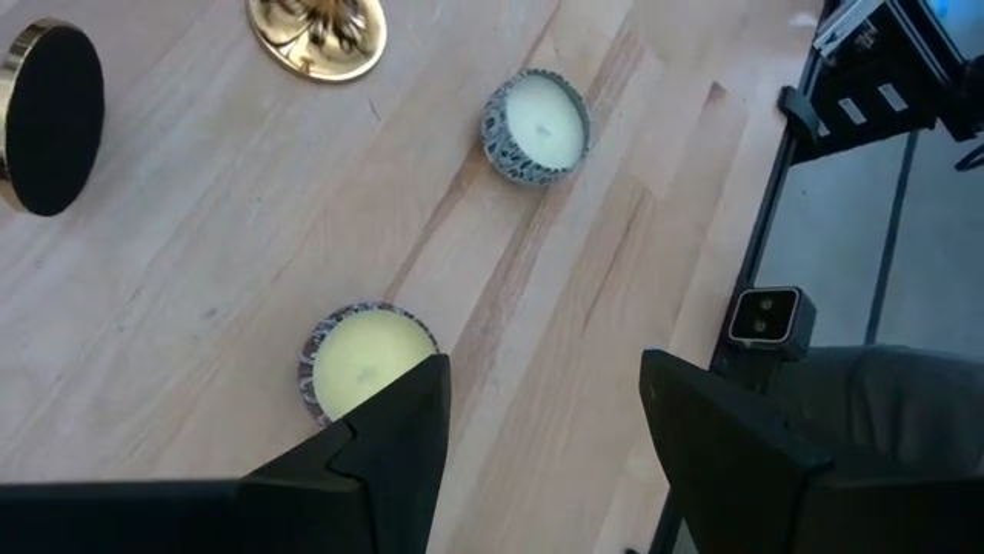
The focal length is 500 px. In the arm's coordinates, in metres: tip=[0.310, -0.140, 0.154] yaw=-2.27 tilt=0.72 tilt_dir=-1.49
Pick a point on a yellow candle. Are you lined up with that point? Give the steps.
Yellow candle: pixel (365, 362)
Where the gripper would land if lowered vertically: (365, 360)
Offset right in the image ≈ -0.001 m
Offset up in the image ≈ -0.001 m
Image right, in the arm's axes = (cos(yaw), sin(yaw)) = (cos(-2.27), sin(-2.27)) = (-0.644, -0.765)
Image up, in the arm's axes = (-sin(yaw), cos(yaw)) = (0.765, -0.644)
Move = offset right × image right + offset up × image up = -0.001 × (-0.644, -0.765) + (-0.001) × (0.765, -0.644) = (0.000, 0.001) m
Target = tip + move = (0.310, -0.140) + (0.000, 0.001) = (0.310, -0.139) m
Distance to move = √(0.000² + 0.001²) = 0.001 m
Lined up (within 0.02 m)? 0.001 < 0.02, so yes
